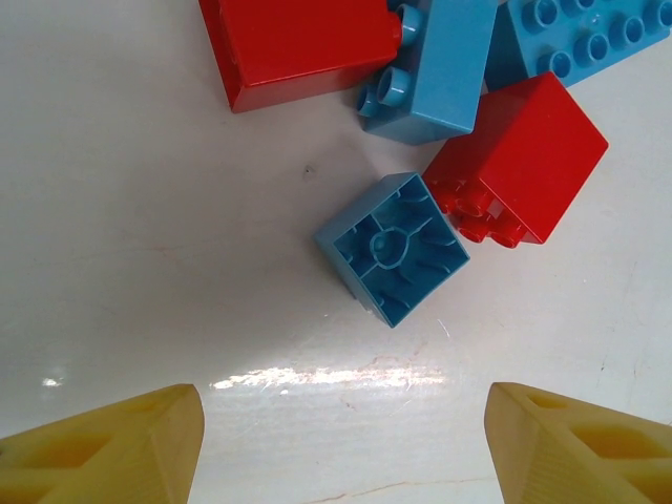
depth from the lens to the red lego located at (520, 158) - 0.115 m
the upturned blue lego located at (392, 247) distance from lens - 0.128 m
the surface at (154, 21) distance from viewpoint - 0.109 m
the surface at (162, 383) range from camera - 0.121 m
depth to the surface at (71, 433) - 0.071 m
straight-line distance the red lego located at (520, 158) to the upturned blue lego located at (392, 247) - 0.044 m
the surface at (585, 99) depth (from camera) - 0.159 m
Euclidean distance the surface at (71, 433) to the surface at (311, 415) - 0.080 m
